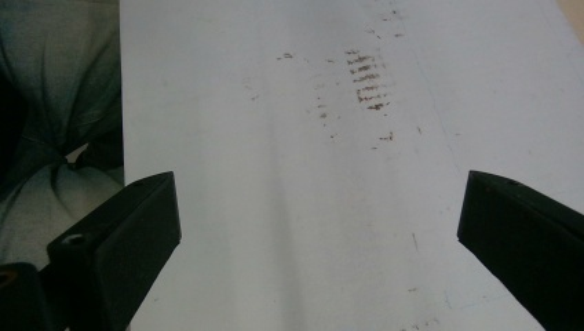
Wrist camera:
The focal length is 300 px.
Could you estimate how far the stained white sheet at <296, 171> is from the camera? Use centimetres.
27.1
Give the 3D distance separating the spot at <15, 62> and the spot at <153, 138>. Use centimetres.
28.0
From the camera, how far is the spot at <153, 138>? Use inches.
10.6
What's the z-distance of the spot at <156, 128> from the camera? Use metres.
0.272
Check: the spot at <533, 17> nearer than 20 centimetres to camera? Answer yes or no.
No
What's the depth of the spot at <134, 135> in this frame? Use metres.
0.269
